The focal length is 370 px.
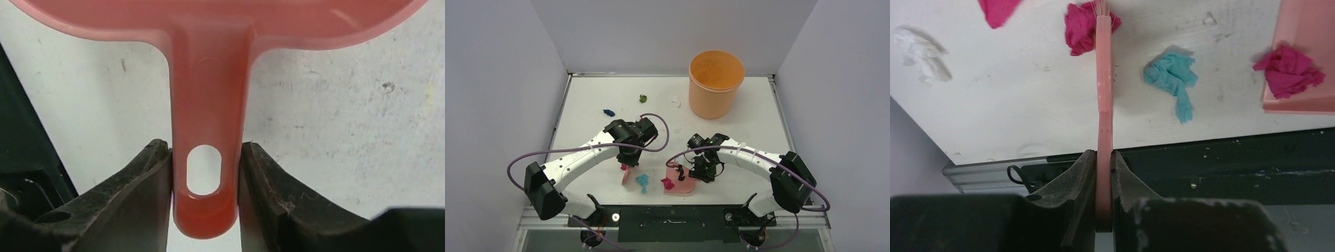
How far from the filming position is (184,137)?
0.131 metres

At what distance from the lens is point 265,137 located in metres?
0.193

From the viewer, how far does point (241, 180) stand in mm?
103

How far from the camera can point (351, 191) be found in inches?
8.62

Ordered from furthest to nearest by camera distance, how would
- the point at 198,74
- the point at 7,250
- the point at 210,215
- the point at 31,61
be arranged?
the point at 31,61
the point at 210,215
the point at 198,74
the point at 7,250

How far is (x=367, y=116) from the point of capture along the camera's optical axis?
0.587 feet

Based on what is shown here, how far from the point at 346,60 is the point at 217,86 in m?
0.066

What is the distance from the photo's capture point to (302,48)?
0.380ft

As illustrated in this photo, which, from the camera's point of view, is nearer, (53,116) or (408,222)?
(408,222)

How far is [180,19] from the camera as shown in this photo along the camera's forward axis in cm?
11.8

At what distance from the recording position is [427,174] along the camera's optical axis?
0.669ft

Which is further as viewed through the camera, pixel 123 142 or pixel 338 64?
pixel 123 142

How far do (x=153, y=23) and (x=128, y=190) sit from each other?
0.055 metres

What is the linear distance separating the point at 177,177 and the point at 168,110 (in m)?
0.057

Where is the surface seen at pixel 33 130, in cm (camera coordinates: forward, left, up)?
(20.4, 10.6, -0.2)

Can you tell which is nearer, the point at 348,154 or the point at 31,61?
the point at 31,61

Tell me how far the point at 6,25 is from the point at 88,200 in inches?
4.56

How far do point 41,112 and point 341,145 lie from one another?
0.159 metres

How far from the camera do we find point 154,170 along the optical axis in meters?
0.105

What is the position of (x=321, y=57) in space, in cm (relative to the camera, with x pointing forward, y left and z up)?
(15.8, -4.2, 3.0)

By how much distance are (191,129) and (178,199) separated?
0.028 metres

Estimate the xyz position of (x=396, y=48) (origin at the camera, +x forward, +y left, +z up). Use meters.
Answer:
(0.152, -0.072, 0.032)

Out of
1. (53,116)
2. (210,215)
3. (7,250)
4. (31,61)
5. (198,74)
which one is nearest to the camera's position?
(7,250)
